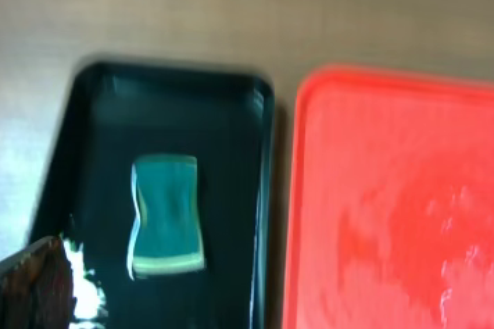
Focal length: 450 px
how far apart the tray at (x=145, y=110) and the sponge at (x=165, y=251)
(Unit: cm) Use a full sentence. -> In the real scene, the tray at (x=145, y=110) and the sponge at (x=165, y=251) are separated by 14.3 centimetres, point to point.
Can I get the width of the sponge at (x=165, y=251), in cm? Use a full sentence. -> Side to side, the width of the sponge at (x=165, y=251) is about 5.0 centimetres.
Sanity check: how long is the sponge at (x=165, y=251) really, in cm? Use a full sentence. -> The real-world length of the sponge at (x=165, y=251) comes to approximately 10.0 centimetres.
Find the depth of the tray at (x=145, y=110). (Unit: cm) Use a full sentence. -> In camera coordinates, the tray at (x=145, y=110) has a depth of 44.0 centimetres.
